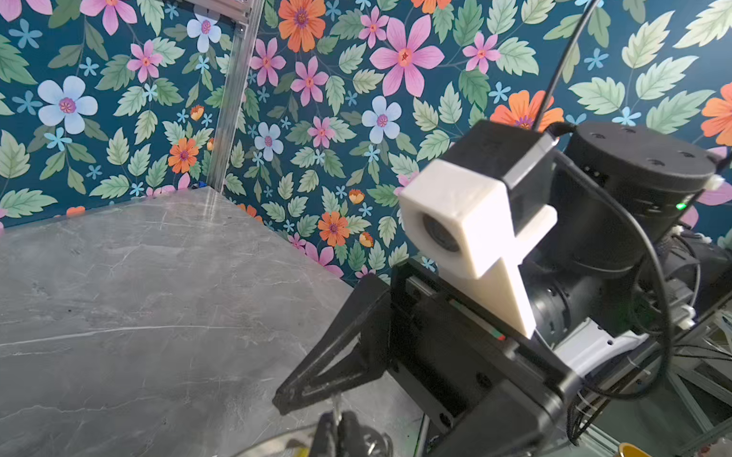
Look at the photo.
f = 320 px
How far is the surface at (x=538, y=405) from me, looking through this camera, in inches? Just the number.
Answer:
5.1
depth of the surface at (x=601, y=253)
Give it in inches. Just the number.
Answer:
6.9
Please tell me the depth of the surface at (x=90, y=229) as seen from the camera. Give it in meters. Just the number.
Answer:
0.539
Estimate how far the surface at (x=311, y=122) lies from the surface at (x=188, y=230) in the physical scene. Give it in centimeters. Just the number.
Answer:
35.5
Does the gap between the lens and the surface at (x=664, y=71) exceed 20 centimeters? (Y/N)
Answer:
Y
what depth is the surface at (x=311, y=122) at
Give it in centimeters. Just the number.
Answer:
75.1
